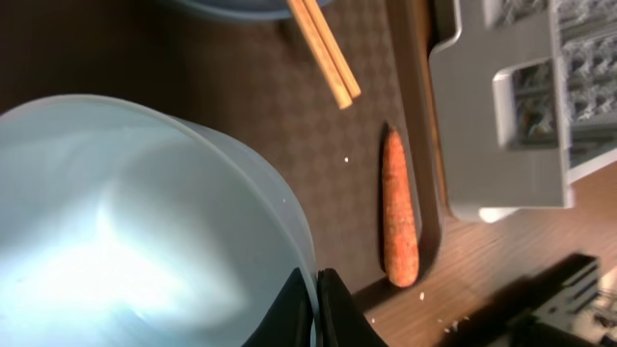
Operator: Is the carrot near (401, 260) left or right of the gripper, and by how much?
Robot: Maybe 2.9 in right.
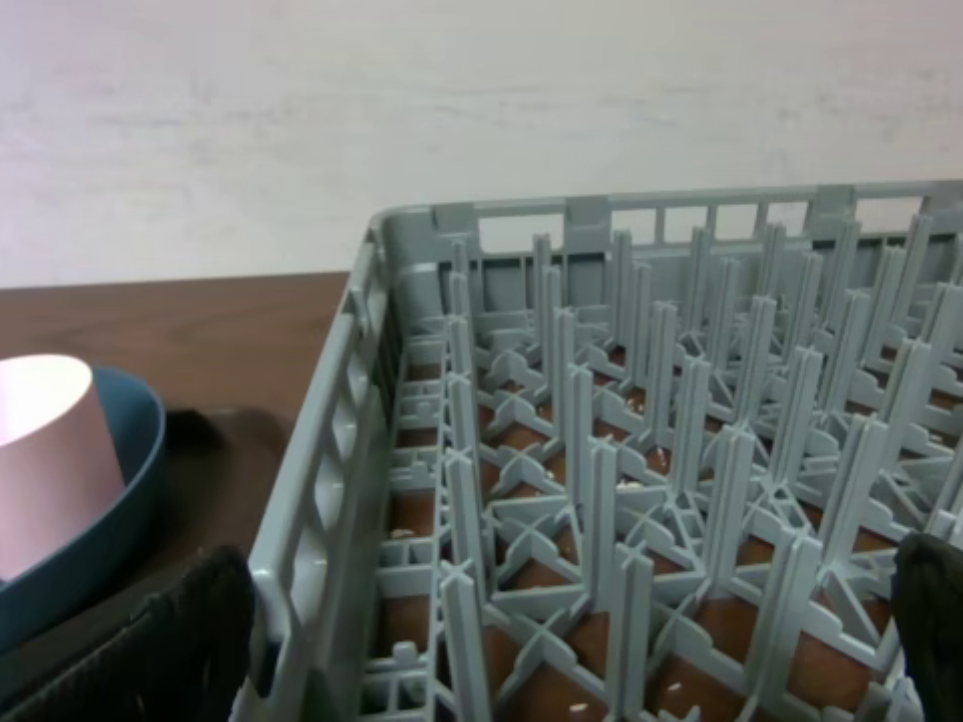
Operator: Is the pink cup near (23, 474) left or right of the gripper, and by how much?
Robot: Maybe 8.3 in left.
